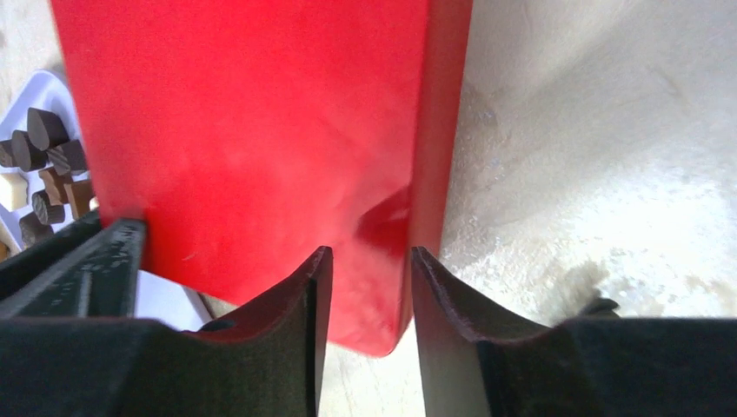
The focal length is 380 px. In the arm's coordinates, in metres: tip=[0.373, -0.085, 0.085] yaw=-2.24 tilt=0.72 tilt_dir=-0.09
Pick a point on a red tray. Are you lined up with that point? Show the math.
Red tray: pixel (267, 109)
Going straight down, the gripper lands at: (374, 250)
Error right in the image ≈ -0.046 m
Error up in the image ≈ 0.055 m
Image right, in the arm's axes = (cos(yaw), sin(yaw)) = (cos(-2.24), sin(-2.24)) = (-0.620, -0.784)
Image up, in the arm's axes = (-sin(yaw), cos(yaw)) = (0.784, -0.620)
Move = error right × image right + error up × image up = -0.046 × (-0.620, -0.784) + 0.055 × (0.784, -0.620) = (0.072, 0.002) m
Goal = tip + move = (0.373, -0.085) + (0.072, 0.002) = (0.445, -0.083) m
Distance to move = √(0.072² + 0.002²) = 0.072 m
Lined up (within 0.02 m)? 0.072 ≥ 0.02, so no
